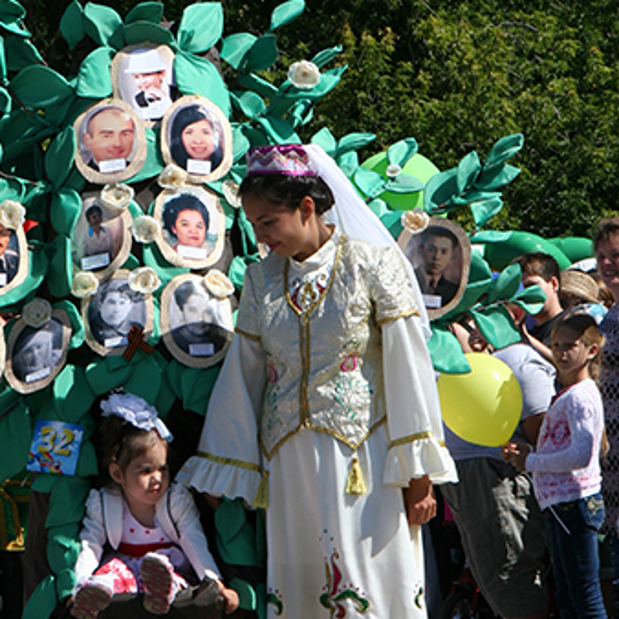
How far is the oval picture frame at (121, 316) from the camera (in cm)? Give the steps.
Edge pixels: (119, 270), (119, 355)
Real size ≈ 27.9 cm
Size in the image = 355 − 270 = 85 px
Focal length ≈ 3300 px
Depth = focal length × real size / size in the image = 3300 × 27.9 / 85 = 1083.2 cm
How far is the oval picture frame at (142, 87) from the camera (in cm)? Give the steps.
Edge pixels: (146, 45), (146, 121)
Real size ≈ 25.7 cm
Size in the image = 121 − 45 = 76 px
Depth = focal length × real size / size in the image = 3300 × 25.7 / 76 = 1115.9 cm
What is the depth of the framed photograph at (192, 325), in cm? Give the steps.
Edge pixels: (196, 273), (196, 368)
Real size ≈ 30.9 cm
Size in the image = 368 − 273 = 95 px
Depth = focal length × real size / size in the image = 3300 × 30.9 / 95 = 1073.4 cm
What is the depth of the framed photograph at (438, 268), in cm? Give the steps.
Edge pixels: (406, 226), (444, 316)
Real size ≈ 32.6 cm
Size in the image = √((444 − 406)² + (316 − 226)²) = 98 px
Depth = focal length × real size / size in the image = 3300 × 32.6 / 98 = 1097.8 cm
